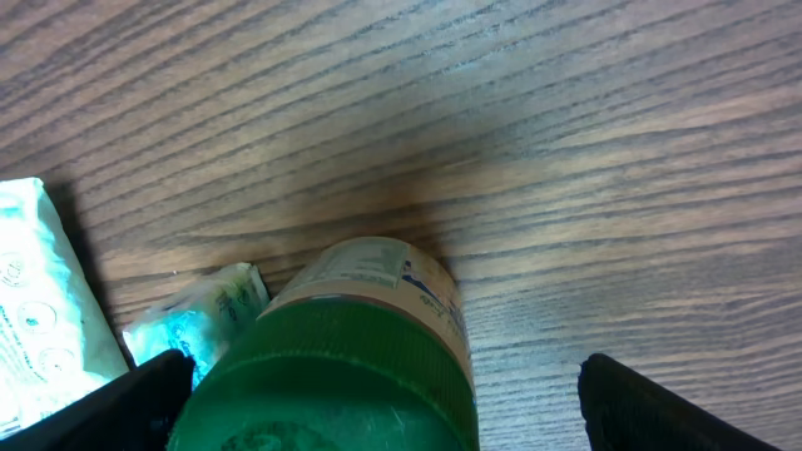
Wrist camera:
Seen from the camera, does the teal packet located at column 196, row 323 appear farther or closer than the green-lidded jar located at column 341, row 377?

Farther.

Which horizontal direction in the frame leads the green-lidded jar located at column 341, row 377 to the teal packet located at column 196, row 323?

Left.

